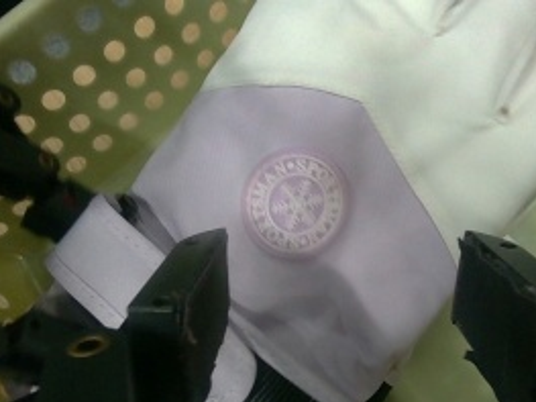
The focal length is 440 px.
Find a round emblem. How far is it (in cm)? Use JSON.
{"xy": [294, 203], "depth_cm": 10.4}
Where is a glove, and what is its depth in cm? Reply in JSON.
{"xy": [388, 117], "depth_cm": 11.5}
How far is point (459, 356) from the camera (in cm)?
16.5
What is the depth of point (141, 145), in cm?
21.4
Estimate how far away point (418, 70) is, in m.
0.120
